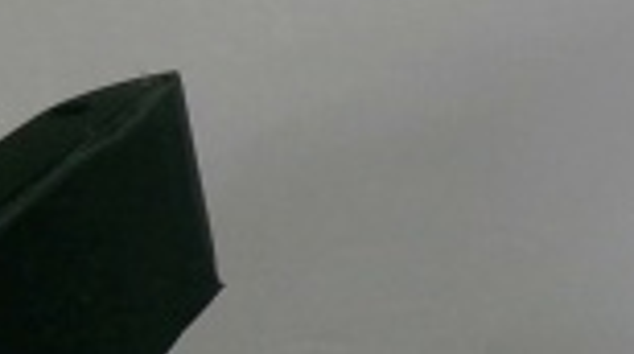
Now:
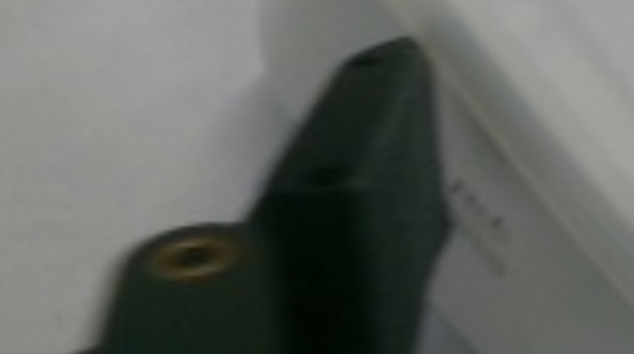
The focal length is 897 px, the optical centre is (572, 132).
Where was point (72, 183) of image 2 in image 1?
out of view
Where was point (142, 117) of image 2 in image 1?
out of view
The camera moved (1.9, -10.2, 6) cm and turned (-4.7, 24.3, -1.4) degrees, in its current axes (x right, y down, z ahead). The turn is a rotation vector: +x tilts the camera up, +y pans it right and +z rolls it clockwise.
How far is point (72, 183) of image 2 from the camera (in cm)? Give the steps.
Same point in image 1: out of view, so can't triangulate
Estimated depth ≈ 14.2 cm
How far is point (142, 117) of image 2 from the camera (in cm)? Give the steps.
Same point in image 1: out of view, so can't triangulate
Estimated depth ≈ 15.2 cm
